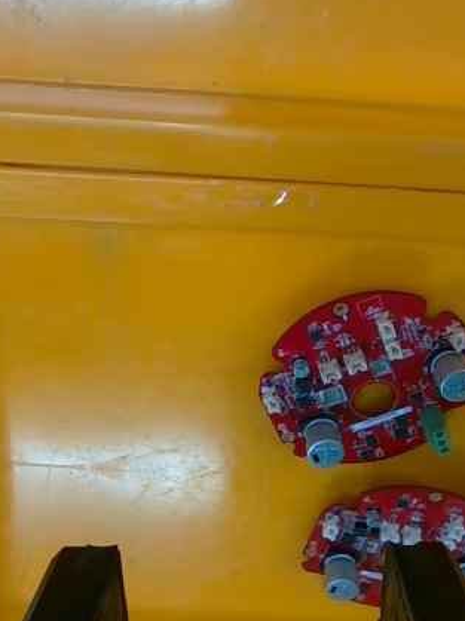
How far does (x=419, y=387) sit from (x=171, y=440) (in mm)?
115

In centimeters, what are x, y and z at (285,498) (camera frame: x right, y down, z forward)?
(2.6, 9.1, 28.6)

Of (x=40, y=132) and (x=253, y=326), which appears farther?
(x=253, y=326)

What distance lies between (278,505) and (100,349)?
0.116 metres

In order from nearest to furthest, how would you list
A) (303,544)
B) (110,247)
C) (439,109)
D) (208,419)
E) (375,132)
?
1. (375,132)
2. (439,109)
3. (110,247)
4. (208,419)
5. (303,544)

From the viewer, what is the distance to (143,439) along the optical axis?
27.7 centimetres

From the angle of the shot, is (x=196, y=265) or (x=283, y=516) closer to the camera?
(x=196, y=265)

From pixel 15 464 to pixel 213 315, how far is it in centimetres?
12.5

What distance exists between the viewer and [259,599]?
31.3cm

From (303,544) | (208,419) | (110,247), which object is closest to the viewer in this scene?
(110,247)

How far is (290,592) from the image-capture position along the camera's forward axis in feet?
1.016

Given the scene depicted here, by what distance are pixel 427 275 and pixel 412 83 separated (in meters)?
0.077

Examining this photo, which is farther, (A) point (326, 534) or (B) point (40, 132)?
(A) point (326, 534)

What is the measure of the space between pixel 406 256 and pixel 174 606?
0.223m

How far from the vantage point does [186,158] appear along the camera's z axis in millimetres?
166

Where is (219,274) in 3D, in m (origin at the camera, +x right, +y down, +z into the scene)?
(-0.005, -0.015, 0.243)

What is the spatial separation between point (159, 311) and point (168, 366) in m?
0.026

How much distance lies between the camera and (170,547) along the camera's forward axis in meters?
0.301

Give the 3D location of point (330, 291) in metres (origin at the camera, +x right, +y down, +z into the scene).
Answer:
(0.041, -0.008, 0.244)

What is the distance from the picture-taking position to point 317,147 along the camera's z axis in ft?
0.532

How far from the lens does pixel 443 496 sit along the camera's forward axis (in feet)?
0.868

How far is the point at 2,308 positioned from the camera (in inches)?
10.01

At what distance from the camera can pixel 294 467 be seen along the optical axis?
0.279m
